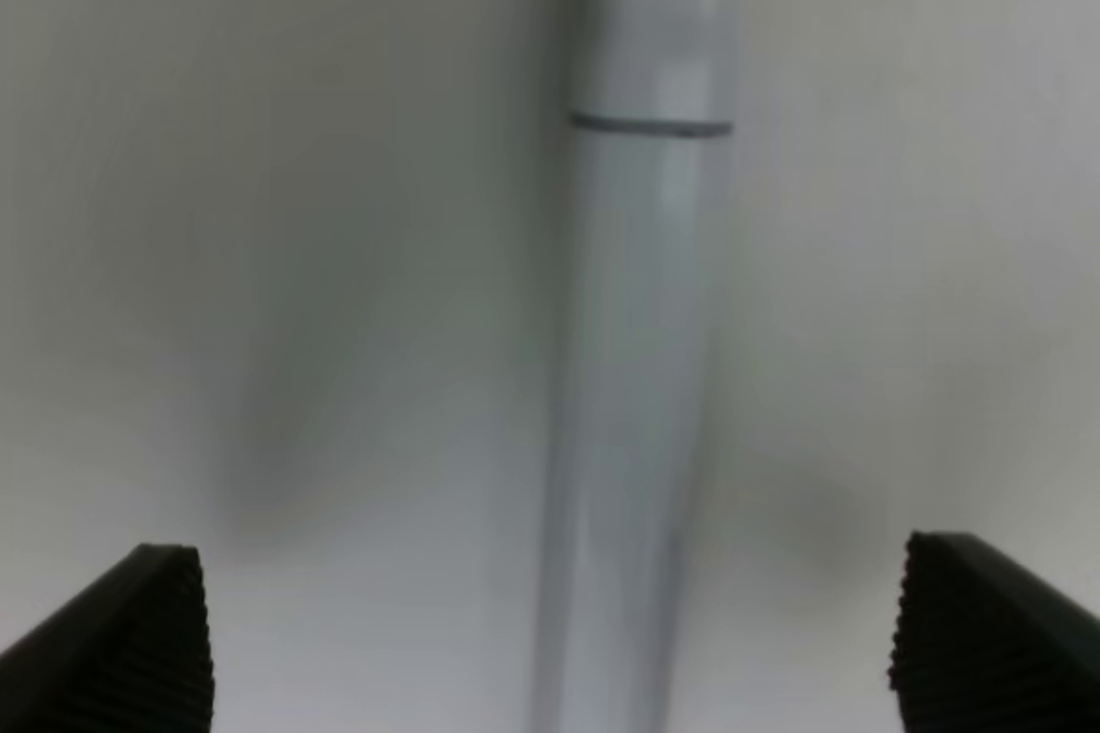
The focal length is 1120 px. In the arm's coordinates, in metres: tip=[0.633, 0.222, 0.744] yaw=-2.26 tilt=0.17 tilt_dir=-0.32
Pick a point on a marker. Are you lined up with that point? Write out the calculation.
Marker: at (637, 409)
Where the gripper would land: (549, 562)
Offset right in the picture ≈ 0.010 m
Offset up in the picture ≈ 0.018 m
Picture right, in the arm's axes = (cos(yaw), sin(yaw)) = (cos(-2.26), sin(-2.26)) = (-0.636, -0.772)
Picture up, in the arm's axes = (-sin(yaw), cos(yaw)) = (0.772, -0.636)
Move = offset right × picture right + offset up × picture up = 0.010 × (-0.636, -0.772) + 0.018 × (0.772, -0.636) = (0.008, -0.019) m
Goal = tip + move = (0.633, 0.222) + (0.008, -0.019) = (0.641, 0.203) m
Distance to move = √(0.008² + (-0.019)²) = 0.021 m
Lined up (within 0.02 m)? 0.021 ≥ 0.02, so no
